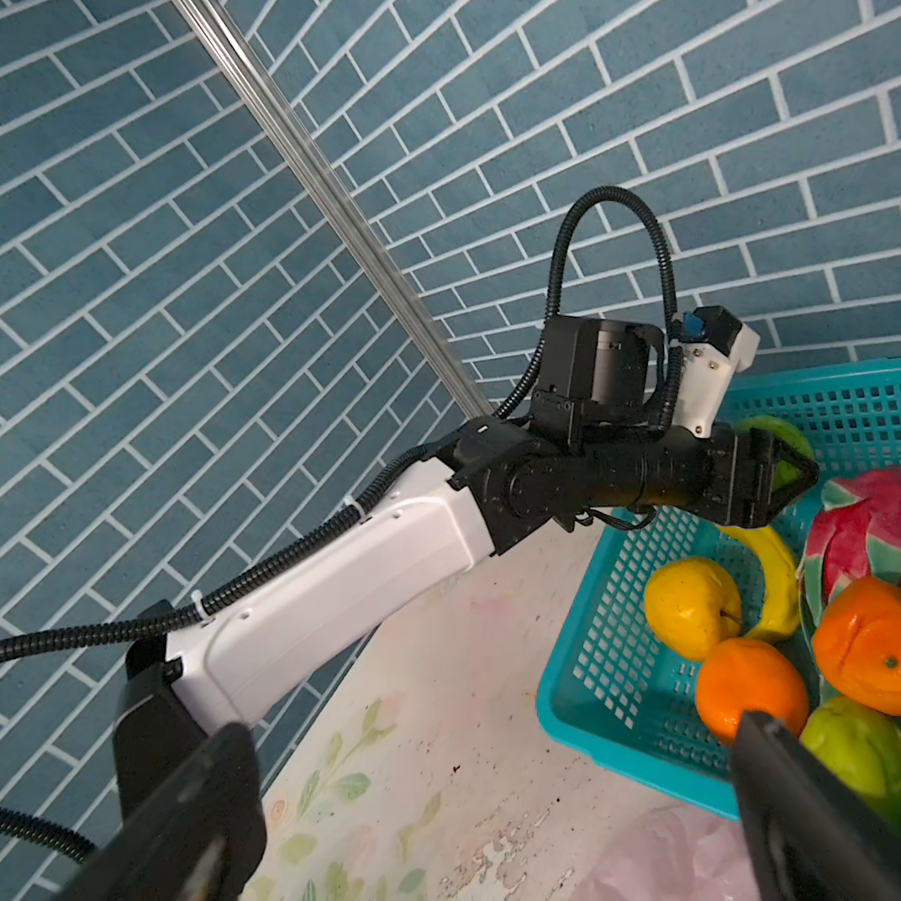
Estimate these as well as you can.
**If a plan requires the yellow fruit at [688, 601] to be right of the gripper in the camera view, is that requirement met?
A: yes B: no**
A: yes

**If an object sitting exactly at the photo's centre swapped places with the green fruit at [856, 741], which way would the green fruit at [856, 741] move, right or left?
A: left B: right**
A: left

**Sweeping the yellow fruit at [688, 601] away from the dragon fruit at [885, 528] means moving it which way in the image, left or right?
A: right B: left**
B: left

